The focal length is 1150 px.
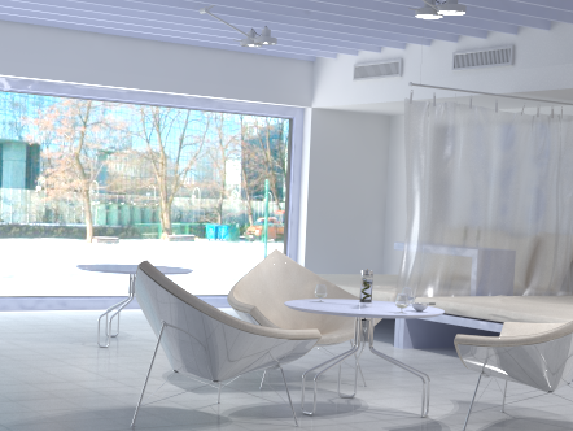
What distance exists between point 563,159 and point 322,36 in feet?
7.43

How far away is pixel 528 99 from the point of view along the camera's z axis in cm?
922

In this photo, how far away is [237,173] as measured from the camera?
43.0ft

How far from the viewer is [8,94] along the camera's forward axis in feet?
38.1

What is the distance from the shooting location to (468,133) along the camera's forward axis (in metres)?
8.91

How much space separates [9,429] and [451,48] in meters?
5.87

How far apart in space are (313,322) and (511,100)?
145 inches

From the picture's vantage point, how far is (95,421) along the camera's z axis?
17.4 feet

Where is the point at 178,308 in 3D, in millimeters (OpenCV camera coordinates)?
(-485, 417, 5155)

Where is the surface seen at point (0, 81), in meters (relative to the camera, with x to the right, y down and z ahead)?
(-2.43, -1.14, 9.88)

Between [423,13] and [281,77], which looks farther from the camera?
[281,77]

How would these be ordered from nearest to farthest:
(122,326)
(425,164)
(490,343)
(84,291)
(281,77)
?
(490,343) → (425,164) → (122,326) → (281,77) → (84,291)

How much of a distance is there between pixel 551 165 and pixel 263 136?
4626 millimetres

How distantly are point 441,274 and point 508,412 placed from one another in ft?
9.18

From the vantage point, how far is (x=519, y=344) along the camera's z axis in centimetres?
522

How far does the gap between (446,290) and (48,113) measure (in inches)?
197

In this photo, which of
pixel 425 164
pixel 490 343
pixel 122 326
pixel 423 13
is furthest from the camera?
pixel 122 326

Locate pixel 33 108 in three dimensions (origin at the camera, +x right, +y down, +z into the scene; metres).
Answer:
(-2.57, -1.08, 11.75)

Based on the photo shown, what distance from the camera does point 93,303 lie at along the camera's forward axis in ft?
34.2

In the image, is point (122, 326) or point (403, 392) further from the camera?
point (122, 326)

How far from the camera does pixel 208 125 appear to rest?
12862 mm

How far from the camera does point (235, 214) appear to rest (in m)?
13.1

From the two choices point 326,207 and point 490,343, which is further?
point 326,207
